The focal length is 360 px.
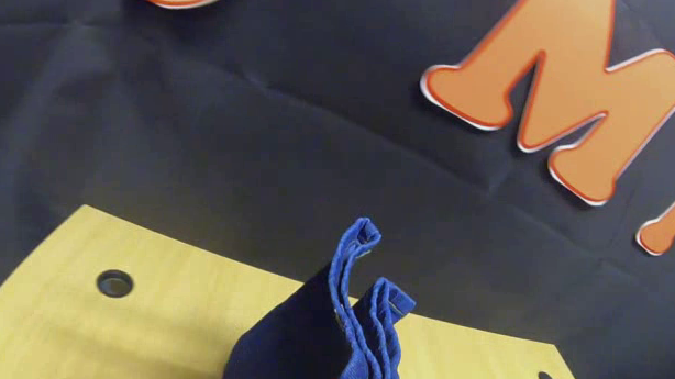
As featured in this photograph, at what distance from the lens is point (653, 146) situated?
38.1cm

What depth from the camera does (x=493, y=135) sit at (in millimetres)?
408

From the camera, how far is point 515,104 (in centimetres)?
38.1

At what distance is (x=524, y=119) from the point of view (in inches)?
15.34

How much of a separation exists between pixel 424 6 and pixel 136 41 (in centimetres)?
33.1

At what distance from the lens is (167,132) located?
1.369 feet

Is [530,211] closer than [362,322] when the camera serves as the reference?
No

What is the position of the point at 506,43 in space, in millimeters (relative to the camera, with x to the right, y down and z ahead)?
(185, -198, 339)

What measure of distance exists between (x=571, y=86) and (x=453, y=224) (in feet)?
0.92

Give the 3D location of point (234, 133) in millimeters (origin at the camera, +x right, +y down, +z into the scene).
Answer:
(-128, -82, 423)

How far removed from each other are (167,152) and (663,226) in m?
0.87

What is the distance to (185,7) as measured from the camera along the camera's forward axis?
1.081ft

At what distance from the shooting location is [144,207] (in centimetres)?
49.2

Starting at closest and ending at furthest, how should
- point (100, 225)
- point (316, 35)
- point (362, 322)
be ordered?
point (362, 322) → point (316, 35) → point (100, 225)

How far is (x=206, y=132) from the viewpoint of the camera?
0.42 m

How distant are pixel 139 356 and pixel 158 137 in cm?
32.9

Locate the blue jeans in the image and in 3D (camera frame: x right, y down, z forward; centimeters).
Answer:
(366, 352), at (1.1, 7.3, 12.5)
